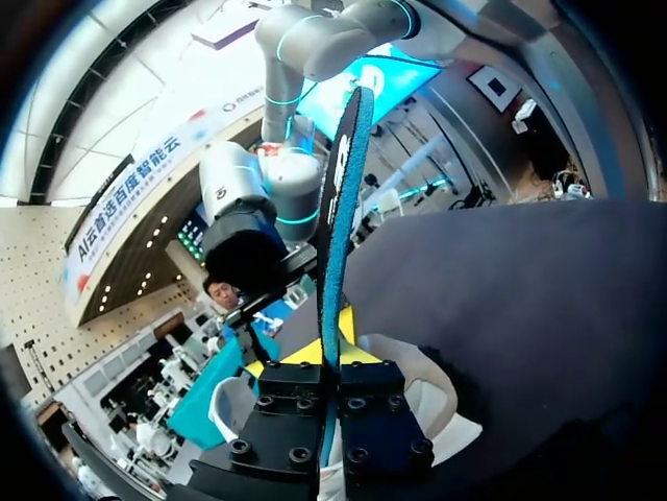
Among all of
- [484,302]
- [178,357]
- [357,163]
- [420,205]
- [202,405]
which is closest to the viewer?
[357,163]

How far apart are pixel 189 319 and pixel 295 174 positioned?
8.097 metres

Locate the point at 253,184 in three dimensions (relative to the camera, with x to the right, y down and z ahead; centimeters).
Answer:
(-10.3, -9.5, 27.0)

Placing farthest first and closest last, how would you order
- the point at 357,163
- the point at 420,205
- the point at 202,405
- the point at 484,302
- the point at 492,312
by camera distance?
the point at 420,205 → the point at 202,405 → the point at 484,302 → the point at 492,312 → the point at 357,163

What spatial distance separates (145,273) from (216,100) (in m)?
6.225

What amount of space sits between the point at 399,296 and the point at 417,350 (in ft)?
0.897

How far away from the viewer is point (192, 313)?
6.586m

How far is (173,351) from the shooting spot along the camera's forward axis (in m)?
4.450

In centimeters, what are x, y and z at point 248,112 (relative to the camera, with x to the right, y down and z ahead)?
(-265.6, -458.5, 561.1)

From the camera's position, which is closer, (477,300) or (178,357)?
(477,300)

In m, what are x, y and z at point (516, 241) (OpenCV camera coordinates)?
(0.251, -0.019, 0.221)

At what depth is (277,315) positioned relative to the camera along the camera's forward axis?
51.99 inches

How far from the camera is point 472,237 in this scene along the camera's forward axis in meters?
0.323

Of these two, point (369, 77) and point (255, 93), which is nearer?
point (369, 77)

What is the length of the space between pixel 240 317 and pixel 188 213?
794.4 cm

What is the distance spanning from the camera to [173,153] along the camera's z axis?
501.2 centimetres

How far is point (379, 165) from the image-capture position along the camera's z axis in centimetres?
460.4

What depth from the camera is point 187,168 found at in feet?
16.811

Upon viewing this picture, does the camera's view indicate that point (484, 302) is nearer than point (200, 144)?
Yes

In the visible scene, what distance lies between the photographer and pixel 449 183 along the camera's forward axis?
2.705m

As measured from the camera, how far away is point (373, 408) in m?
0.062

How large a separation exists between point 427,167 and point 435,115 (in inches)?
76.15

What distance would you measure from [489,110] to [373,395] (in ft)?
6.242
